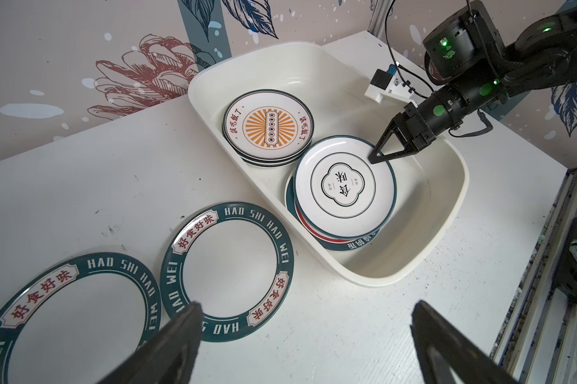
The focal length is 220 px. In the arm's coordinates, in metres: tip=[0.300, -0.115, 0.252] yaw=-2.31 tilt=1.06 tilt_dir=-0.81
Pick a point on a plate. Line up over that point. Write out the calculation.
Plate: at (229, 260)
Spot straight below the gripper: (283, 333)
Error right in the image ≈ -0.085 m
Error up in the image ≈ 0.087 m
Image right, in the arm's axes = (cos(yaw), sin(yaw)) = (cos(-2.31), sin(-2.31)) = (-0.674, -0.739)
Image up, in the arm's axes = (-sin(yaw), cos(yaw)) = (0.739, -0.674)
Move = error right · image right + error up · image up = -0.085 · (-0.674, -0.739) + 0.087 · (0.739, -0.674) = (0.122, 0.004) m
Target = tip + move = (0.300, -0.115) + (0.122, 0.004) = (0.422, -0.111) m
Distance to move = √(0.122² + 0.004²) = 0.122 m
Lined up before the move (within 0.02 m)? 0.122 ≥ 0.02, so no
